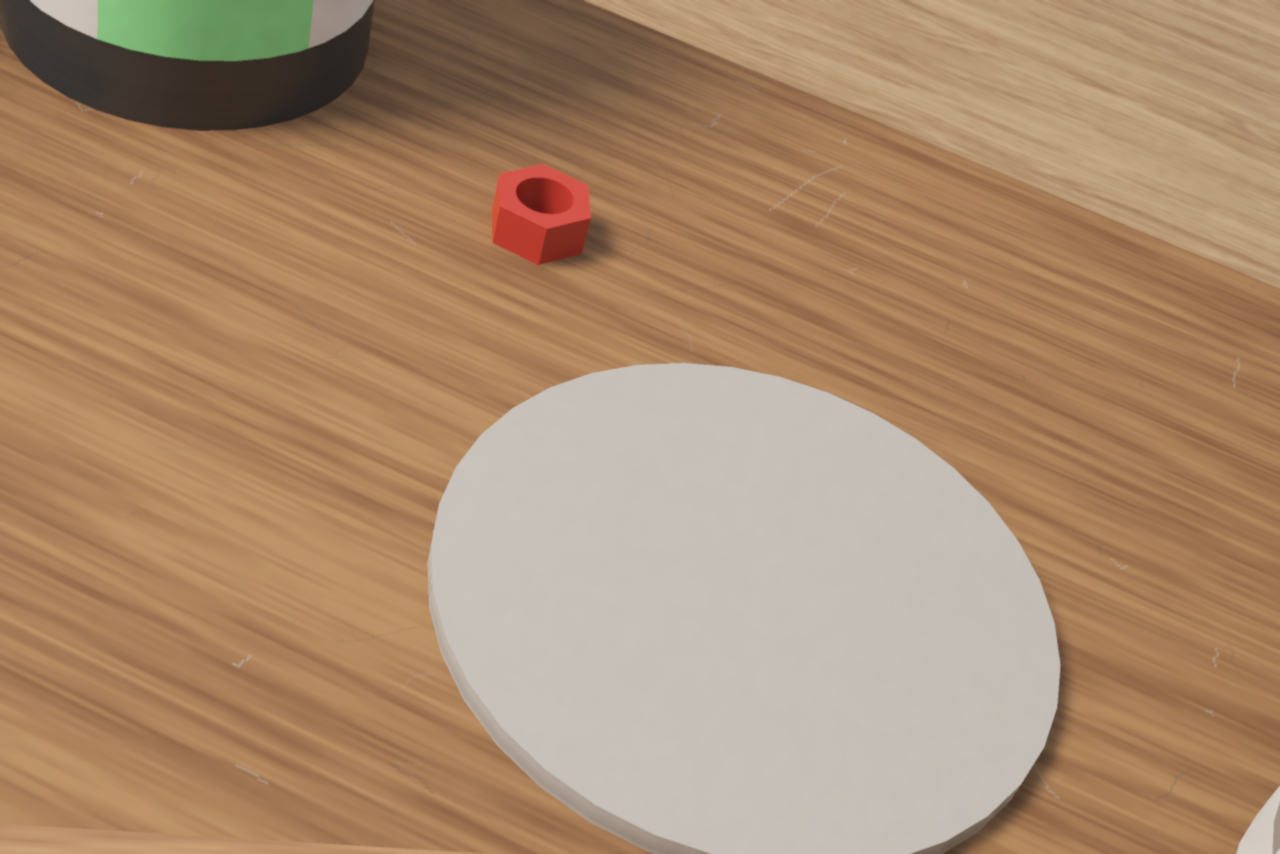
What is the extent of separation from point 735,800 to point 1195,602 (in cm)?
9.5

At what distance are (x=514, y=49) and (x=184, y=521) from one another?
14.3 centimetres

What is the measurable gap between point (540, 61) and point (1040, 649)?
0.529 ft

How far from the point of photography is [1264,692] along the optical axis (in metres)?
0.28

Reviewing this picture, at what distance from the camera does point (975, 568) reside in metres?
0.28

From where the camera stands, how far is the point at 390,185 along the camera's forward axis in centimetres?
32.5

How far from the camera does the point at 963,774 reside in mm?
252

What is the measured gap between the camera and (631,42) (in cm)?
37.6

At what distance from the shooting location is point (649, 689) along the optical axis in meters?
0.25

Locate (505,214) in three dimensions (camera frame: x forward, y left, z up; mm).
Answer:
(314, 23, 37)

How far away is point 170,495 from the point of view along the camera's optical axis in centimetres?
26.2

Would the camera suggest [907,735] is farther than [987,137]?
No

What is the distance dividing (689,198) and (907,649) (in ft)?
0.36

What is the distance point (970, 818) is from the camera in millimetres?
247

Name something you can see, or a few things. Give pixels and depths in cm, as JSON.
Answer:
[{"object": "nut", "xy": [540, 214], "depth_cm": 31.4}]

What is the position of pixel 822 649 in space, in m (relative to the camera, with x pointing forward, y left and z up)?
(0.263, -0.026, -0.032)

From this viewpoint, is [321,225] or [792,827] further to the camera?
[321,225]

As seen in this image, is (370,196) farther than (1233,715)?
Yes
